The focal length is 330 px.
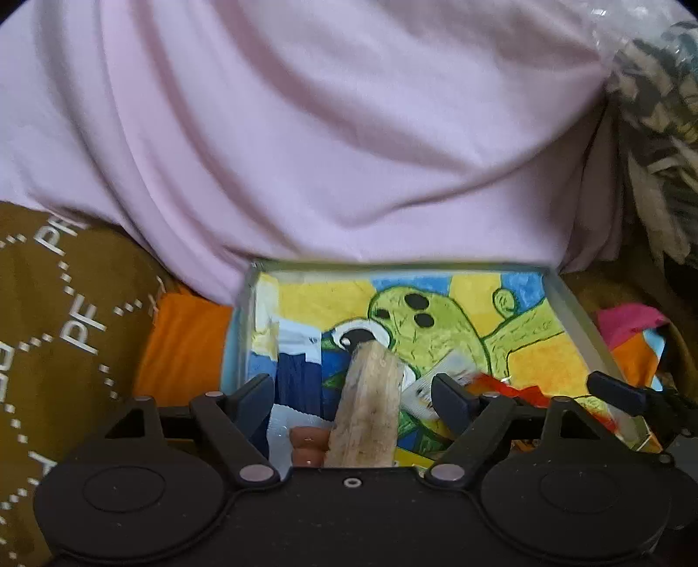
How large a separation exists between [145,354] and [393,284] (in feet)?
0.776

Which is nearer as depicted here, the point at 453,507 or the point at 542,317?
the point at 453,507

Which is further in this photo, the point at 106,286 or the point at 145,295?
the point at 145,295

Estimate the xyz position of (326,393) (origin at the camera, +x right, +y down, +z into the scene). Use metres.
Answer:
(-0.019, 0.066, 0.231)

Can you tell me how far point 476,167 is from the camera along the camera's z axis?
0.281m

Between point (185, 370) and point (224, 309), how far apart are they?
0.068 meters

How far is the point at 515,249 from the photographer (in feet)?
1.119

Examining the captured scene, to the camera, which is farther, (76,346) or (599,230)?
(599,230)

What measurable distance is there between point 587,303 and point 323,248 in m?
0.311

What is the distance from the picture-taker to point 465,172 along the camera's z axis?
0.284 metres

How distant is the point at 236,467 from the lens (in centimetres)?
5.9

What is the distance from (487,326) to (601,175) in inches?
12.11

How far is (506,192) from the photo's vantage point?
33.8 cm

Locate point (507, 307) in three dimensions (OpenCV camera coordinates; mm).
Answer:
(170, 7, 333)

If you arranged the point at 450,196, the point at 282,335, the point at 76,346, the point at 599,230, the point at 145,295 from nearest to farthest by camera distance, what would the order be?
the point at 76,346
the point at 145,295
the point at 282,335
the point at 450,196
the point at 599,230

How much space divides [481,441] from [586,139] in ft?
1.600

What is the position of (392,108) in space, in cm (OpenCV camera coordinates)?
(3.4, -16.6, 24.4)

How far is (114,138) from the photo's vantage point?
0.173m

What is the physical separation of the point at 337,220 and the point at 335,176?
38mm

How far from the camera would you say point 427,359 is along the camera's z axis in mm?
276

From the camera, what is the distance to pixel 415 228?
304mm

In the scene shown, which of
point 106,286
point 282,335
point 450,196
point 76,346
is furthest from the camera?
point 450,196

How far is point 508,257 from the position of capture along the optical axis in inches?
13.30
